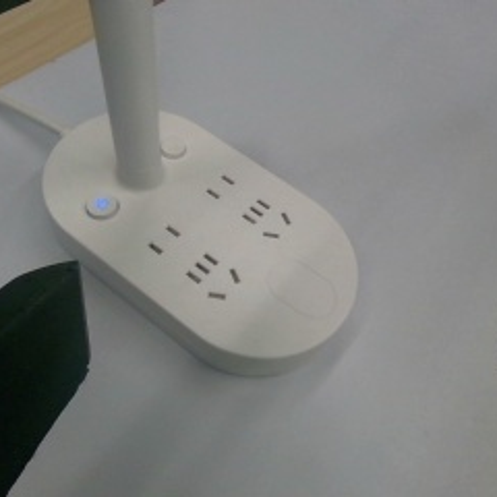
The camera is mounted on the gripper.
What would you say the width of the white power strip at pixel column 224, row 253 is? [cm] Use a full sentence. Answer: The physical width of the white power strip at pixel column 224, row 253 comes out to 10.1 centimeters.
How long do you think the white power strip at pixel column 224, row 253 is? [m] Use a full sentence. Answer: Judging from the image, the white power strip at pixel column 224, row 253 is about 0.173 meters long.
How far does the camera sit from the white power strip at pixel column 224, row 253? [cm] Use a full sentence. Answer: The white power strip at pixel column 224, row 253 sits 22.1 centimeters from the camera.
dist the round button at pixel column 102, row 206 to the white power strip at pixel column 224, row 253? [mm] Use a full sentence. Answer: The white power strip at pixel column 224, row 253 lies at a distance from the round button at pixel column 102, row 206 of about 65 millimeters.
